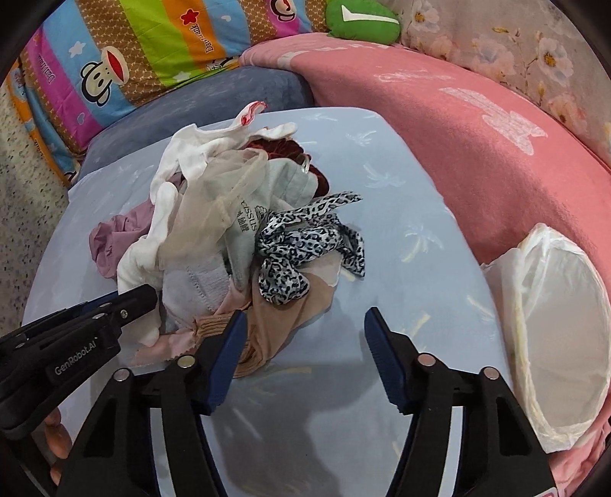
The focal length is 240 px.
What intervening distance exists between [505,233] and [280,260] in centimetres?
34.7

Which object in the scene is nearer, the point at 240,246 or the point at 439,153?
the point at 240,246

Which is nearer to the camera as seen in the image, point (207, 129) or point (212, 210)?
point (212, 210)

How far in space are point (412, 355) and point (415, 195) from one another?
0.607 ft

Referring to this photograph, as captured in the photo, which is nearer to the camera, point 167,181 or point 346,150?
point 167,181

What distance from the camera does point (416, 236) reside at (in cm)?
19.0

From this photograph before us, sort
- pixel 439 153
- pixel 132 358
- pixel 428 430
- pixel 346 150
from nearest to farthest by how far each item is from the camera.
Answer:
pixel 428 430, pixel 132 358, pixel 346 150, pixel 439 153

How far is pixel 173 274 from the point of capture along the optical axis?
5.02 inches

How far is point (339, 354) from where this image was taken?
143 millimetres

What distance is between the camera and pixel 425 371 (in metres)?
0.07

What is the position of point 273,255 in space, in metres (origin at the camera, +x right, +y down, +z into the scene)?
(-0.020, -0.001, 0.136)

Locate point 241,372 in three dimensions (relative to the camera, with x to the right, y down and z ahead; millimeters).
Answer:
(-40, 71, 130)

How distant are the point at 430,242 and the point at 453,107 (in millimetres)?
272

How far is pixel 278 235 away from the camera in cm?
14.2

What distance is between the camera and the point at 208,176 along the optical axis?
5.39 inches

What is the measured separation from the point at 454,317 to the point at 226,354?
0.16 meters

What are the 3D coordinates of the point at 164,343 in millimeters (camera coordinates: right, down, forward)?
(-100, 60, 136)

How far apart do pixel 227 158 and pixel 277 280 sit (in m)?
0.10

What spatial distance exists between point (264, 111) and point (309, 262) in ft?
1.94

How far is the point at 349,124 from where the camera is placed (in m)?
0.30

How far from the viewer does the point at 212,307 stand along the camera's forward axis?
13.3cm

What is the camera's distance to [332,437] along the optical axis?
11.3 cm

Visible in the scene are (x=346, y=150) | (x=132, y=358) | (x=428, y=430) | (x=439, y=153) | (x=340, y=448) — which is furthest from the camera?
(x=439, y=153)
